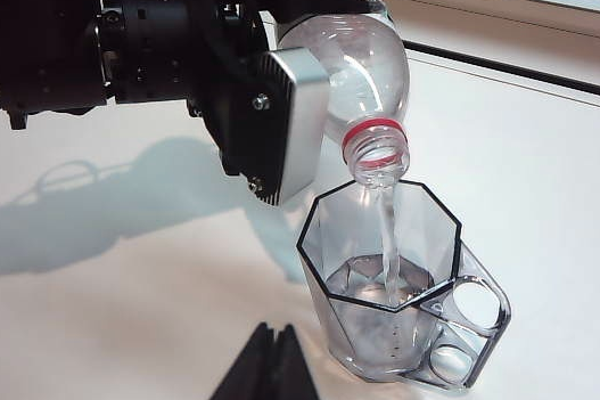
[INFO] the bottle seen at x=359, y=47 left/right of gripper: right
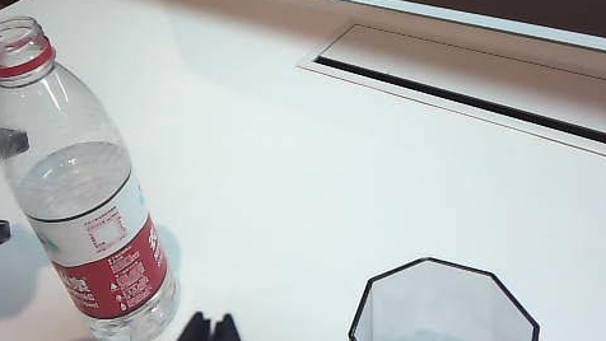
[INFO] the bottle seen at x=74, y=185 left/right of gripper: left
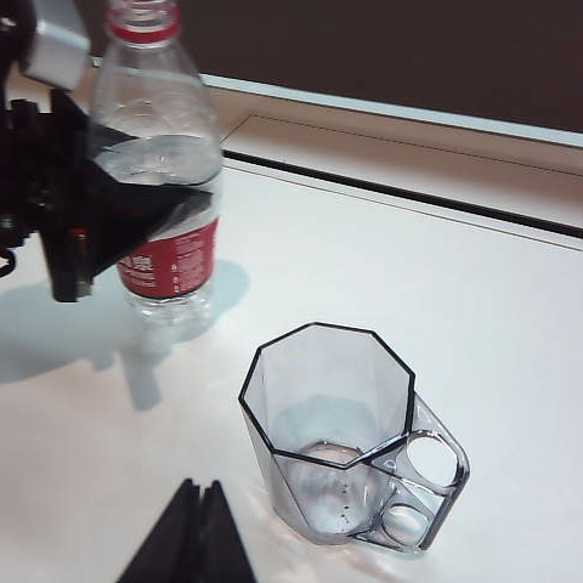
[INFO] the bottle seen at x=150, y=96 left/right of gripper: left
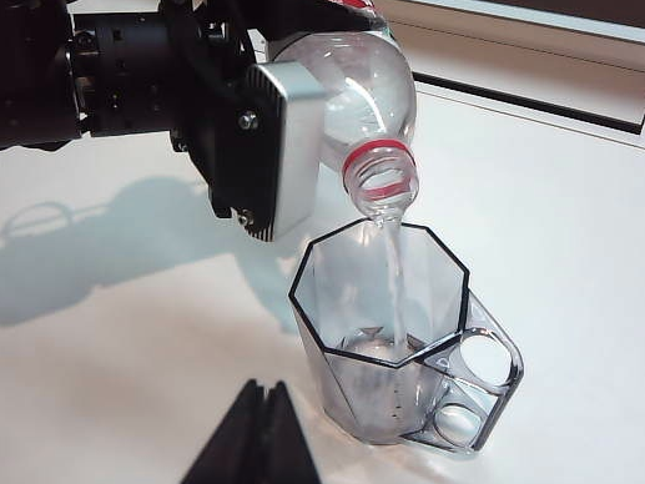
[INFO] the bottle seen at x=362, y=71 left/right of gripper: right
